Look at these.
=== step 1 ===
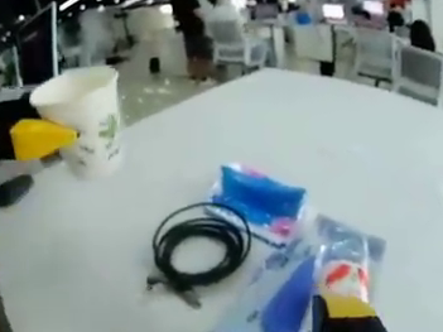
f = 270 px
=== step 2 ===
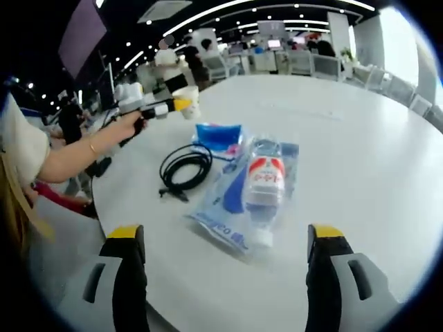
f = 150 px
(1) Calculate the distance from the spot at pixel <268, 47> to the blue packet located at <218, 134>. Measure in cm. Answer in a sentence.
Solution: I get 317.2 cm.
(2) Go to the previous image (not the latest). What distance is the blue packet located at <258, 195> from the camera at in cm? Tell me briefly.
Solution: Maybe 35.1 cm.
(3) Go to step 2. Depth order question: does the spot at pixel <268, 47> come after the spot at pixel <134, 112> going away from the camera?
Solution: yes
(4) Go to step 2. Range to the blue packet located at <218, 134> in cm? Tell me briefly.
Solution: 32.8 cm or so.
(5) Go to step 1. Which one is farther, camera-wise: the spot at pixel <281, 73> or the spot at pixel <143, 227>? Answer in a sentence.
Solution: My answer is the spot at pixel <281, 73>.
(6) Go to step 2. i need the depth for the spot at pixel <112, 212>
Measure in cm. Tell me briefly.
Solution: Approximately 26.1 cm.
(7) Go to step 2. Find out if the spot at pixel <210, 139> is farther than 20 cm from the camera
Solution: yes
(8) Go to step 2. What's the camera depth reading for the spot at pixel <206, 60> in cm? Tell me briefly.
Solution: Roughly 235.0 cm.
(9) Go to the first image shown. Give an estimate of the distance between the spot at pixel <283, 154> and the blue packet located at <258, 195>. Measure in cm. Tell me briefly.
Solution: Straight line: 16.8 cm.
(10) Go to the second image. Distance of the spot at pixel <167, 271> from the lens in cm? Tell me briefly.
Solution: Roughly 15.6 cm from the viewpoint.
